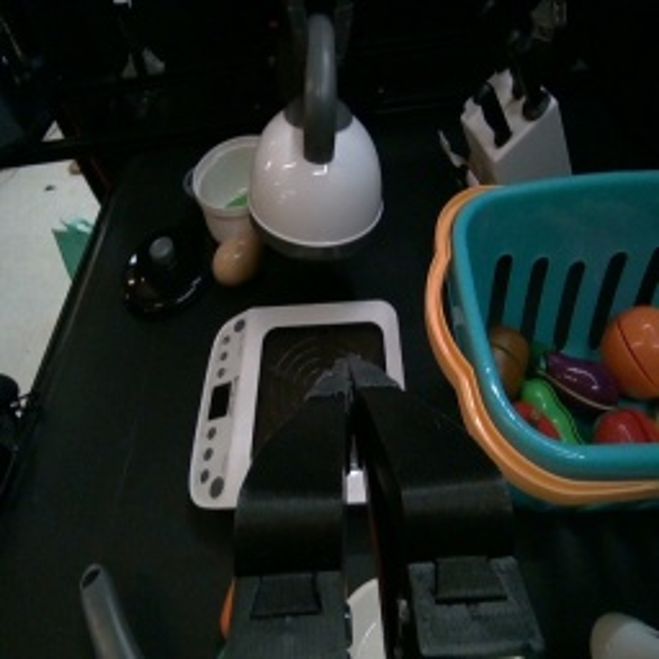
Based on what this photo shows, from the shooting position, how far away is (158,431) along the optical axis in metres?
0.37

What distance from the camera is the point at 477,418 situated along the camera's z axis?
0.22 metres

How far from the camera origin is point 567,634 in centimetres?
26.5

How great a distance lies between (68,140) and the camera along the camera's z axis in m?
0.63

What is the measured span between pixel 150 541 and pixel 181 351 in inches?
5.88

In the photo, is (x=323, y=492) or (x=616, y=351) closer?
(x=323, y=492)

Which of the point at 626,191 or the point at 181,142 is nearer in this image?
the point at 626,191

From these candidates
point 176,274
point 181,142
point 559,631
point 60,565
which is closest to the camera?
point 559,631

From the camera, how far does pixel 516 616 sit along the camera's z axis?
0.221ft

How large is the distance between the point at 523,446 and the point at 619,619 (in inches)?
3.72

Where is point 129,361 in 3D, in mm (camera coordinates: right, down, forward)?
(-210, 26, 419)

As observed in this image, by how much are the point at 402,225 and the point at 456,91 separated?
24.7 cm

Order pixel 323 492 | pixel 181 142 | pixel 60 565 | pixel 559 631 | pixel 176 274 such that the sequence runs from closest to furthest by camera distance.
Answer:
pixel 323 492 → pixel 559 631 → pixel 60 565 → pixel 176 274 → pixel 181 142

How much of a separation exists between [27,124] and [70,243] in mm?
695

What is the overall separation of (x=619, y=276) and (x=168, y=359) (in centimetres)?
42.0

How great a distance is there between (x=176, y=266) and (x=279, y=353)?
0.564ft

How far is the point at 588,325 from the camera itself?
0.35 meters

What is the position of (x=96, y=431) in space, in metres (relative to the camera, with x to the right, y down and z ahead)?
(-0.222, 0.073, 0.378)

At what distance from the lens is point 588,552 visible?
11.43 inches

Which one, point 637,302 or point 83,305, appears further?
point 83,305

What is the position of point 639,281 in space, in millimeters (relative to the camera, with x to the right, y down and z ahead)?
(255, -29, 331)

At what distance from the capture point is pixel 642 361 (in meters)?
0.31

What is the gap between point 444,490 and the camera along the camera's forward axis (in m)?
0.07
